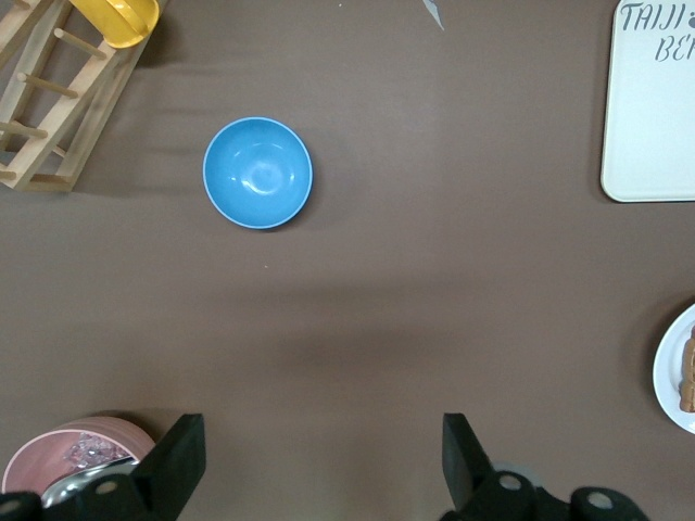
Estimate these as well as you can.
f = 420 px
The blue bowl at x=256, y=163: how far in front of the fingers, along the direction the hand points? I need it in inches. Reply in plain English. About 15.6 in.
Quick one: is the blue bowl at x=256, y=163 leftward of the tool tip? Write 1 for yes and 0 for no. 1
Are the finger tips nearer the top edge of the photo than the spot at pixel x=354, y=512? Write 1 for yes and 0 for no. 1.
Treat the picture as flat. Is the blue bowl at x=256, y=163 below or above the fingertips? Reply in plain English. In the picture, the blue bowl at x=256, y=163 is above the fingertips.
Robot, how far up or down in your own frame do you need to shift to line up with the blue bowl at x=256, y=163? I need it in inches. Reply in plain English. The blue bowl at x=256, y=163 is 6.3 in up.
